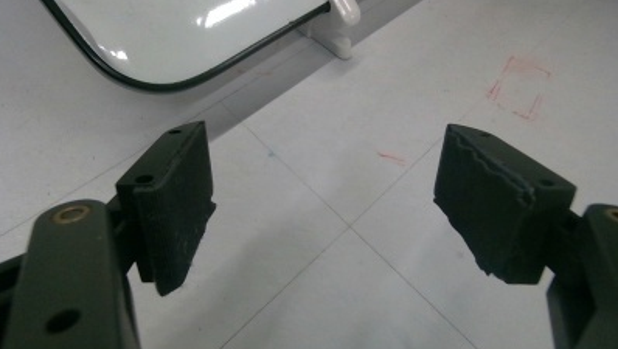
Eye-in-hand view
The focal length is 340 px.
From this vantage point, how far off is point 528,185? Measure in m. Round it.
0.07 m.
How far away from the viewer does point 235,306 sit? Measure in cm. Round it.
13 cm.
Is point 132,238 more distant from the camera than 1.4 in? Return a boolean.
True
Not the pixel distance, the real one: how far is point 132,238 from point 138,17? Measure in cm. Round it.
10 cm.
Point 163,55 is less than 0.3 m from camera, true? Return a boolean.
True
